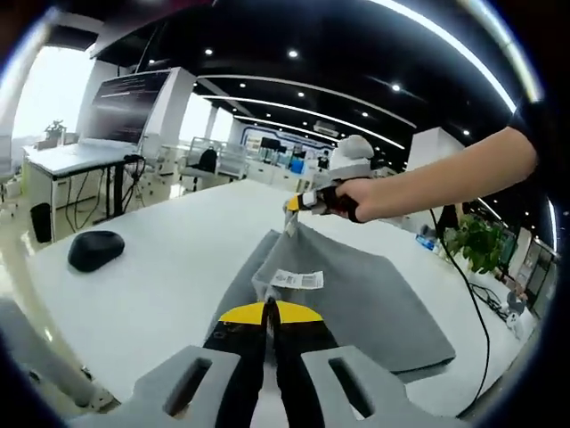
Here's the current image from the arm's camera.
Prompt: camera to the spot at pixel (315,69) distance pls
(Unit: feet)
Response: 9.0 feet

Prompt: Checking: how far is the grey towel at (356,294) from my camera right now? (Unit: feet)
Response: 0.9 feet

Prompt: Give me the direct distance from the white table at (169,259) to the grey towel at (356,294). (Unit: feet)
Response: 1.0 feet

Prompt: From where the camera stands, is the spot at pixel (286,171) or the white table at (169,259) closer?
Response: the white table at (169,259)

Prompt: State how much farther from the camera the spot at pixel (177,85) is than the spot at pixel (337,313). (Unit: feet)
Response: 9.2 feet

Prompt: What depth does the camera see the spot at pixel (232,152) at? (Unit: feet)
Response: 9.2 feet

Prompt: Is the spot at pixel (384,349) in front of the spot at pixel (242,151), as seen from the camera? Answer yes or no.
Response: yes

Prompt: How far is it from the spot at pixel (337,313) over to the spot at pixel (177,85)? (Unit: feet)
Response: 15.7 feet

